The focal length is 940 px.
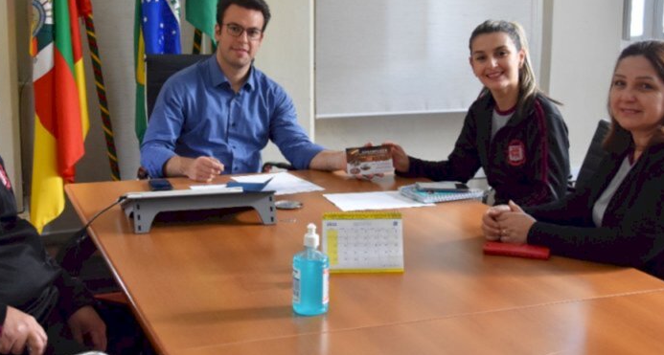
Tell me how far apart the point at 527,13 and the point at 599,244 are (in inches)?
137

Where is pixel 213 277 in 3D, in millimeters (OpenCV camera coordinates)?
(-254, 215, 1995)

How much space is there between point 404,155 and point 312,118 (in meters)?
1.85

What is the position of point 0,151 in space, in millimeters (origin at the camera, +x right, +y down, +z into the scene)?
(-1434, -113, 4012)

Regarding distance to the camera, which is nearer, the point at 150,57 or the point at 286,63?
the point at 150,57

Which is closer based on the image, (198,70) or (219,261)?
(219,261)

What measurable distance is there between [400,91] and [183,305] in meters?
3.53

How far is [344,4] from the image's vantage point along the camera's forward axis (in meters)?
4.96

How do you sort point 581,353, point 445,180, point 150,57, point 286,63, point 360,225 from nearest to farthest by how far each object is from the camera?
1. point 581,353
2. point 360,225
3. point 445,180
4. point 150,57
5. point 286,63

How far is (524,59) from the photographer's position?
10.1 feet

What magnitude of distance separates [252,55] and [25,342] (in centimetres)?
180

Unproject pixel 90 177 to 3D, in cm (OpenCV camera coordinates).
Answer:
(-120, 0, 464)

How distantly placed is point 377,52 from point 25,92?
6.07 ft

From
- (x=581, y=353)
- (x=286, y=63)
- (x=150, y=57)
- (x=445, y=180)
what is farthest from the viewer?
(x=286, y=63)

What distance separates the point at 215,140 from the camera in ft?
11.4

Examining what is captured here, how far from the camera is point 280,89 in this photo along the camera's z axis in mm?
3575

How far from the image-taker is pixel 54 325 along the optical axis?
2.15m

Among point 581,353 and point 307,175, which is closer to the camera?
point 581,353

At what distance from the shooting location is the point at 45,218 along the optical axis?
418 cm

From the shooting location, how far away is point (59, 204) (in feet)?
13.8

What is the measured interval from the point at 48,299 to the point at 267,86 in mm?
1609

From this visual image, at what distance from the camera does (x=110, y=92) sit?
14.9ft

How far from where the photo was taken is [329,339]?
1621 mm
